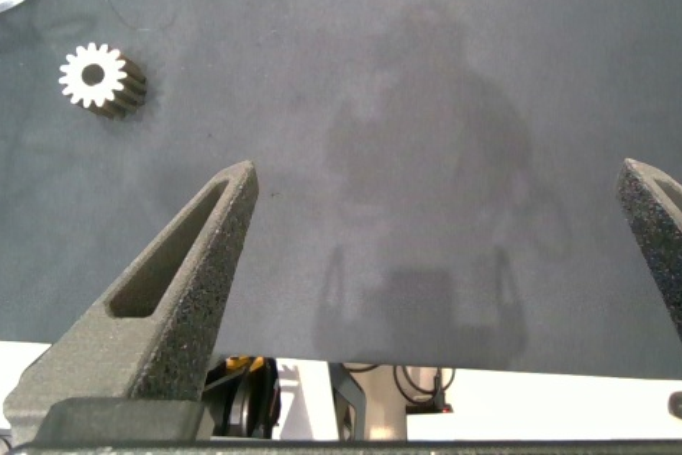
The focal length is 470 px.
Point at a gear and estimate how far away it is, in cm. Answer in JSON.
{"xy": [102, 79], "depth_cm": 29.9}
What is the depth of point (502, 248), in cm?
30.1
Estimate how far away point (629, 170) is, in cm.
12.0
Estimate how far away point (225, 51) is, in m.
0.317
